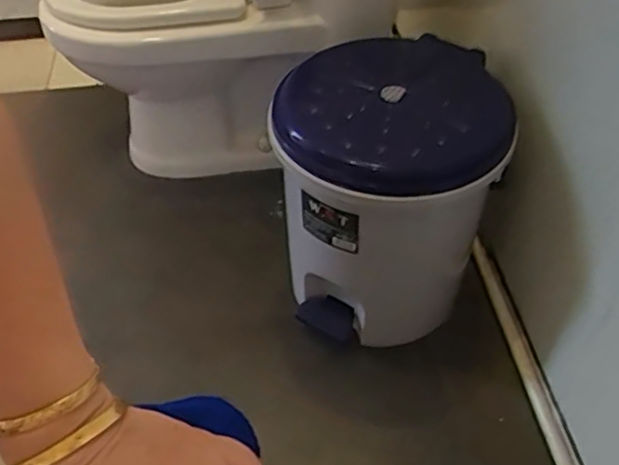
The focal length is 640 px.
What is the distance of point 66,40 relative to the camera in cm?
88.5

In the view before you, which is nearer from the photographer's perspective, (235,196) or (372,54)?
(372,54)

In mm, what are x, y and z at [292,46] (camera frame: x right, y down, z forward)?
(-23, -251, 866)

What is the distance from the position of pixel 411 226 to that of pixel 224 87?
18.49 inches

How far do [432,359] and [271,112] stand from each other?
386 millimetres

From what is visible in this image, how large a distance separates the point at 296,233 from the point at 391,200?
0.20 meters

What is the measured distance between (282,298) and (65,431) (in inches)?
23.80

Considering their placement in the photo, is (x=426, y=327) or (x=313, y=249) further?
(x=426, y=327)

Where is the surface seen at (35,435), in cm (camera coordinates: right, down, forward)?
(-12.7, 9.4, 29.8)

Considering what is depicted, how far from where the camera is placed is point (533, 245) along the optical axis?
2.887 ft

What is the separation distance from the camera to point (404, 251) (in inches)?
27.34

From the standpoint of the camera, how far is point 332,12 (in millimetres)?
1139

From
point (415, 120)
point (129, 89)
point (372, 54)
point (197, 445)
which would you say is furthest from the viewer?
point (129, 89)

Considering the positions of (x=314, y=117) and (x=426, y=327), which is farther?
(x=426, y=327)

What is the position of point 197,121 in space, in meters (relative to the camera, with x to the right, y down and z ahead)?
(-0.182, -0.180, 1.044)

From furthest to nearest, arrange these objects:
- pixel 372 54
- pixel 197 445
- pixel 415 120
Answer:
pixel 372 54 > pixel 415 120 > pixel 197 445

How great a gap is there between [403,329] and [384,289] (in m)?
0.11

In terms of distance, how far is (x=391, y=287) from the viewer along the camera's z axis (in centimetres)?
74.8

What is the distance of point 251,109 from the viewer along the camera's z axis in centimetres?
100.4

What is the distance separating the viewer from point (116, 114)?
3.540 feet

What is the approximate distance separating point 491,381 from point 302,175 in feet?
1.21

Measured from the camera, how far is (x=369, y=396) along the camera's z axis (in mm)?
819

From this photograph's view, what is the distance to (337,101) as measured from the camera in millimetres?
698
